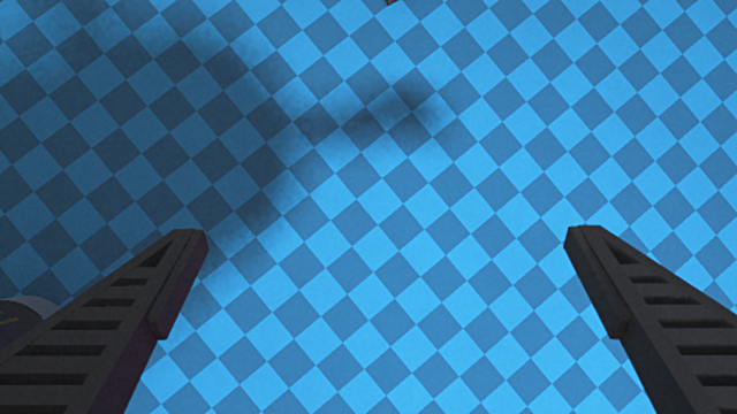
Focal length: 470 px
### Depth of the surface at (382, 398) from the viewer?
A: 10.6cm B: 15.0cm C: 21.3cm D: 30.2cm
C

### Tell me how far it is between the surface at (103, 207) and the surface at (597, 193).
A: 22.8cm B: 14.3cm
A

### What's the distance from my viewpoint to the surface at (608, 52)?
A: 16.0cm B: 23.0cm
B

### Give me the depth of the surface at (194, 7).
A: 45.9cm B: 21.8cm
B

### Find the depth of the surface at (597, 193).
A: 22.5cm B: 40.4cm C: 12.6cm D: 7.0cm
A

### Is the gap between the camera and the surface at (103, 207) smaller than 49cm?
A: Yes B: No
A

